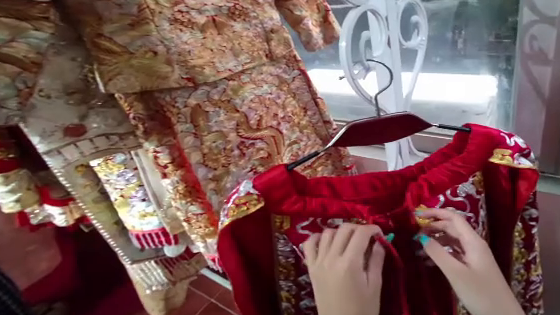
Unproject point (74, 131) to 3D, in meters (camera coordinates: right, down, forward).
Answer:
(-0.298, -0.060, 0.545)

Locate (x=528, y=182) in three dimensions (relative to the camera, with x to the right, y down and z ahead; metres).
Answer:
(0.322, 0.050, 0.396)

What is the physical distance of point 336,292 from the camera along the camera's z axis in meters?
0.369

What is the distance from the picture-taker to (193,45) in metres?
0.466

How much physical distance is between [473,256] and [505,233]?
0.203 meters

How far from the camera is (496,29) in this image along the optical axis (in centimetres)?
48.5

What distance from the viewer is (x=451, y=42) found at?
21.19 inches

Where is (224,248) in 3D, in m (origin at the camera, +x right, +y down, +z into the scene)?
(-0.055, 0.125, 0.429)

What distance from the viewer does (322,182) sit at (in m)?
0.443

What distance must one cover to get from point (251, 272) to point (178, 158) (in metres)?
0.246

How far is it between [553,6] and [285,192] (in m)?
0.559

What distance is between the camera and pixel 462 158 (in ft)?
1.247

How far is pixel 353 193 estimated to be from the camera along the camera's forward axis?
44.0cm

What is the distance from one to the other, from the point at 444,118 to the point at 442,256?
441 mm

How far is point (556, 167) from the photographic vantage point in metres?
0.637

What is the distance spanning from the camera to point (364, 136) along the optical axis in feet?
1.182

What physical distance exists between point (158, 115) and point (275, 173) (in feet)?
0.799

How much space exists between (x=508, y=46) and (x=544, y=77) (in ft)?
0.329
